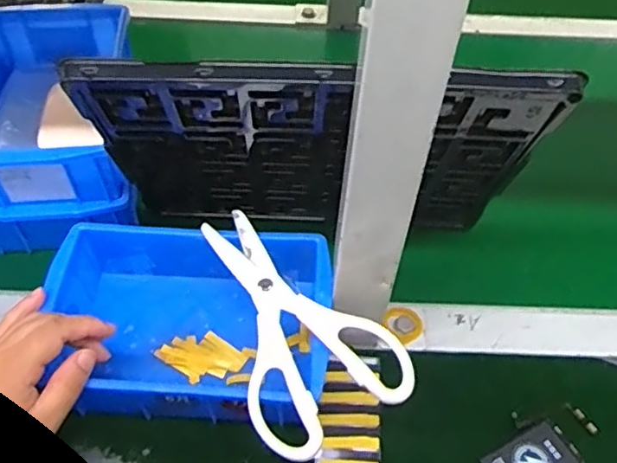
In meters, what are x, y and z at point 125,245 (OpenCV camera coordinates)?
(-0.144, 0.011, 0.485)

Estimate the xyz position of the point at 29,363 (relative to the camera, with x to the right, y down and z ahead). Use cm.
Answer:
(-16.5, 7.8, 36.6)

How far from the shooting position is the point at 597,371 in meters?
0.476

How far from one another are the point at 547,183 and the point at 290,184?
0.868ft

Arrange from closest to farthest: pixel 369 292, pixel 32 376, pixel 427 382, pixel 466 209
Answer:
pixel 32 376 < pixel 369 292 < pixel 427 382 < pixel 466 209

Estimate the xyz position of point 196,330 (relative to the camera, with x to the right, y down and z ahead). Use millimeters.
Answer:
(-87, 77, 482)

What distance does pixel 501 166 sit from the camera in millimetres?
445

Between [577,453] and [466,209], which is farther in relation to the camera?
[466,209]

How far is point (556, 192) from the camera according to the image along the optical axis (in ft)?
1.937

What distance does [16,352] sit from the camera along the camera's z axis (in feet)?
1.205

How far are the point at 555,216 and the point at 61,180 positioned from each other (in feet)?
1.417

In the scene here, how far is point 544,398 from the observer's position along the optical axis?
0.460 meters

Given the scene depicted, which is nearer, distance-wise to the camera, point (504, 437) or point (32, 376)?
point (32, 376)

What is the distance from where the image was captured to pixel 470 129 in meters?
0.395

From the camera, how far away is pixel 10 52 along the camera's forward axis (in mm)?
575

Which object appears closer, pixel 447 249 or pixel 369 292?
pixel 369 292

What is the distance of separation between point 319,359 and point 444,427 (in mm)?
112

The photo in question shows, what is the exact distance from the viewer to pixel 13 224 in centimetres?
49.8

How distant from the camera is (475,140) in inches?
16.16

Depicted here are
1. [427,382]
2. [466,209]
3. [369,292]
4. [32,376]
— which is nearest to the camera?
[32,376]

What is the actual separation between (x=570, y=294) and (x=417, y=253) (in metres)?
0.133

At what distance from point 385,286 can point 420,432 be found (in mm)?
112

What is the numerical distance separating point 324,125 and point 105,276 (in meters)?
0.237
